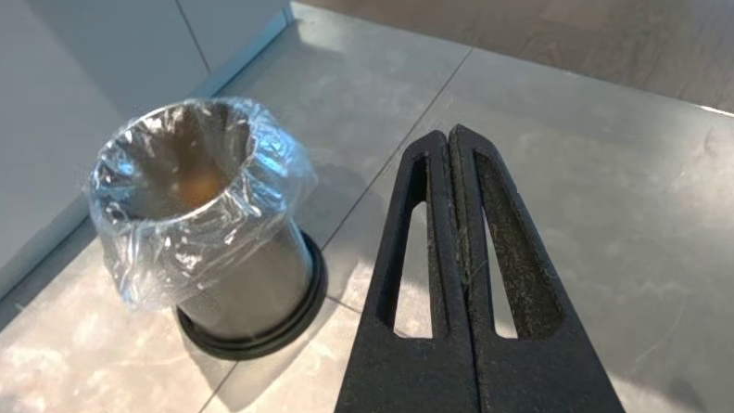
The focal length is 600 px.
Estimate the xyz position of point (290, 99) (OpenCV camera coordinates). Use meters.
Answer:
(-0.145, -0.203, 1.135)

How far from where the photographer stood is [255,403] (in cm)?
79.8

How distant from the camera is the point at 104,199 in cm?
66.4

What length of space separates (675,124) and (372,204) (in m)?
0.517

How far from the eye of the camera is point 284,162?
69.1 centimetres

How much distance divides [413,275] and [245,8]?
1.934 ft

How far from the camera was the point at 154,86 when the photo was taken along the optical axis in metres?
0.978

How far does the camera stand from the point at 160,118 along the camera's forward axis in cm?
73.7

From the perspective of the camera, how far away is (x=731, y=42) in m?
1.038

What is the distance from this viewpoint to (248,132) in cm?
69.9

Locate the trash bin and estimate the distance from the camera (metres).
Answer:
(203, 217), 0.623 metres

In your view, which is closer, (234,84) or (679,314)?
(679,314)

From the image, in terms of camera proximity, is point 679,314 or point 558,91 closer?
point 679,314

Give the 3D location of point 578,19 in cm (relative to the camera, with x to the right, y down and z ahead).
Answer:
(42.2, -37.1, 114.4)

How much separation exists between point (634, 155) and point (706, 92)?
20.1cm

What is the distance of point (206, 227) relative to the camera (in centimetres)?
62.2

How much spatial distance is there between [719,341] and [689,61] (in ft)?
1.785
